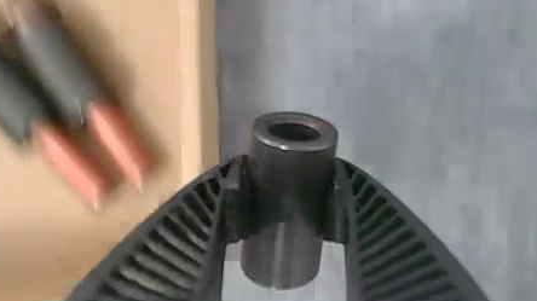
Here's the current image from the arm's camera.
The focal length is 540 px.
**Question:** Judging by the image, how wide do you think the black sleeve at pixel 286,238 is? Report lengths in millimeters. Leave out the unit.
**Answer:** 18

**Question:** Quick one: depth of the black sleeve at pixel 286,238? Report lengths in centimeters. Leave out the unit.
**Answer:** 12.0

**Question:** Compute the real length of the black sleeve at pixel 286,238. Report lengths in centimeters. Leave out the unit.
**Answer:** 4.0

